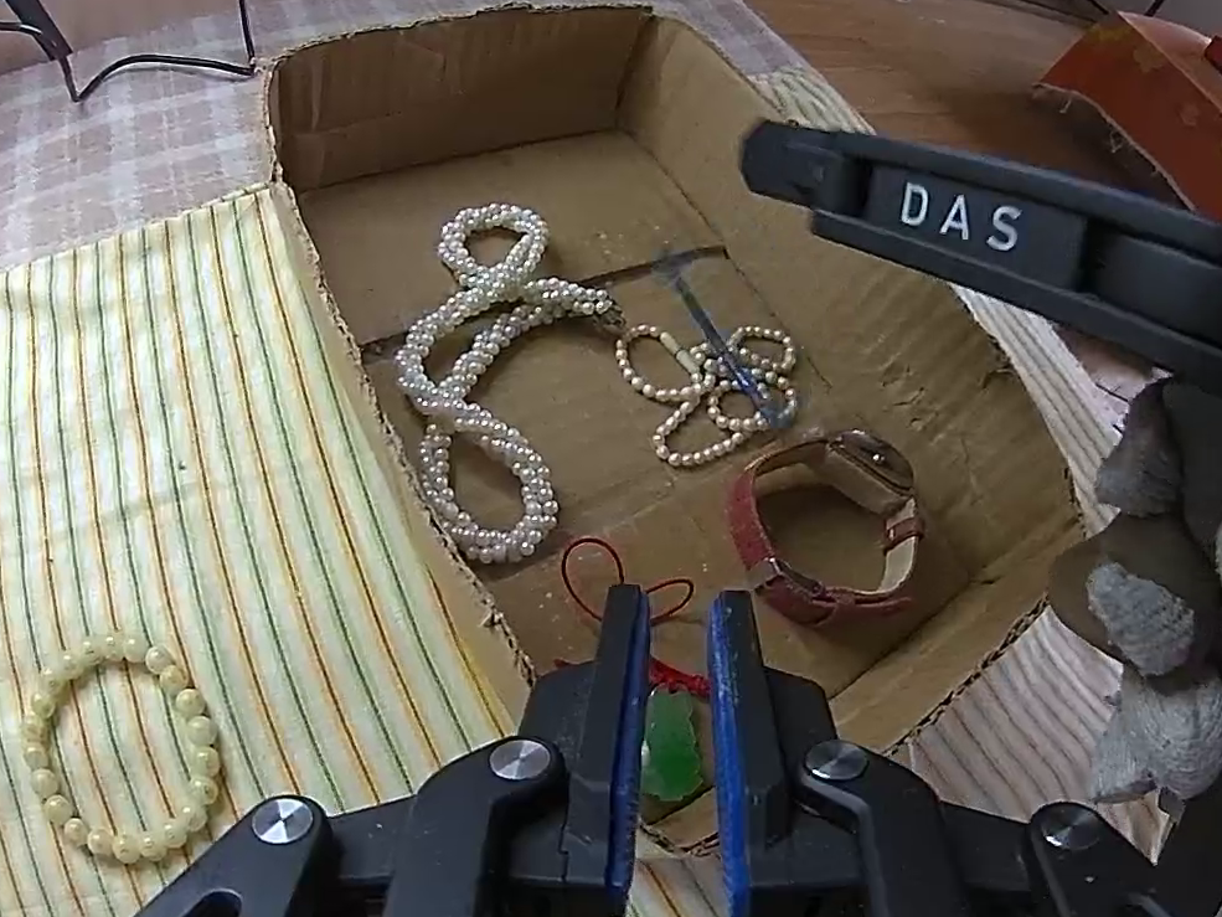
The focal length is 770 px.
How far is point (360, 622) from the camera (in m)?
0.186
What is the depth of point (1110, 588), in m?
0.110
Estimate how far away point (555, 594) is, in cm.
20.2
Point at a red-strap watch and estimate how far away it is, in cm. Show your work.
Location: (860, 465)
Opposite edges: (810, 433), (842, 617)
Size in the image = sqrt((842 - 810)^2 + (617 - 433)^2) = 187 px
True size ≈ 5.6 cm
Distance = focal length * true size / size in the image = 770 * 5.6 / 187 = 23.1 cm
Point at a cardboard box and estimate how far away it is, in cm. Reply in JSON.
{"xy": [612, 123], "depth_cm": 31.8}
